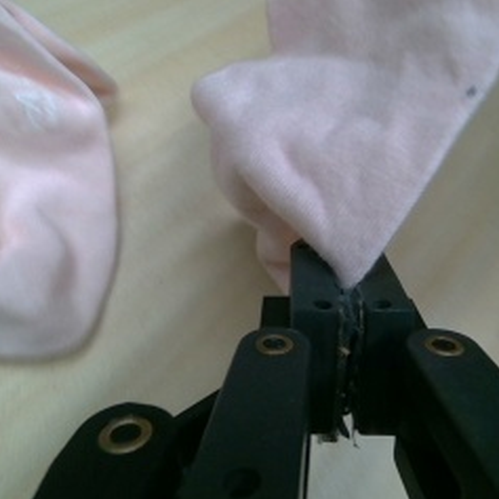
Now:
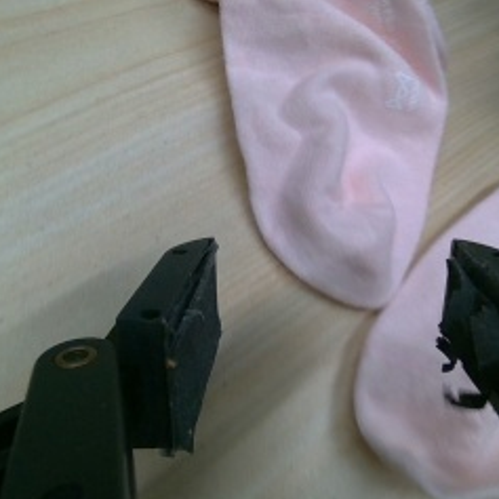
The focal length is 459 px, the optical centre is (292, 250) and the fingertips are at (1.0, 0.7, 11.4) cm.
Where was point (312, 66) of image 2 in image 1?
out of view
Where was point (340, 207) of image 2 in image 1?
out of view
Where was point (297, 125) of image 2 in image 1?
out of view
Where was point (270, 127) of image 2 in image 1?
out of view
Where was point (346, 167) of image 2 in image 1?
[4, 210]
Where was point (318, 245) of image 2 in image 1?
out of view
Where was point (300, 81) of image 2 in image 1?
out of view
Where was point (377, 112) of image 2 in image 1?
[21, 141]
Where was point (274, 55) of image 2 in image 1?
out of view
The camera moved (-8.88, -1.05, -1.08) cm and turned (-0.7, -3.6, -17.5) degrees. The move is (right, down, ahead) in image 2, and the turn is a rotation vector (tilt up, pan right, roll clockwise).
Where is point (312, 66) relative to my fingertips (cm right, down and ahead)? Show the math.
In image 1: out of view, so can't triangulate
Estimated depth: about 14.4 cm
Right of the camera = (x - centre x) * depth / focal length = (312 - 292) * 14.4 / 459 = 0.6 cm
Down from the camera = (y - centre y) * depth / focal length = (66 - 250) * 14.4 / 459 = -5.8 cm
Offset = (right, down, depth) - fingertips = (0.6, -5.8, 14.4) - (1.0, 0.7, 11.4) = (-0.4, -6.5, 3.0) cm
Between the fingers? no
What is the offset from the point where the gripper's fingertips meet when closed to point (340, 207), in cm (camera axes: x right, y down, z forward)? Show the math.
In image 1: out of view, so can't triangulate
Estimated depth: about 13.7 cm
Right of the camera = (x - centre x) * depth / focal length = (340 - 292) * 13.7 / 459 = 1.4 cm
Down from the camera = (y - centre y) * depth / focal length = (207 - 250) * 13.7 / 459 = -1.3 cm
Offset = (right, down, depth) - fingertips = (1.4, -1.3, 13.7) - (1.0, 0.7, 11.4) = (0.4, -2.0, 2.3) cm
Between the fingers? no
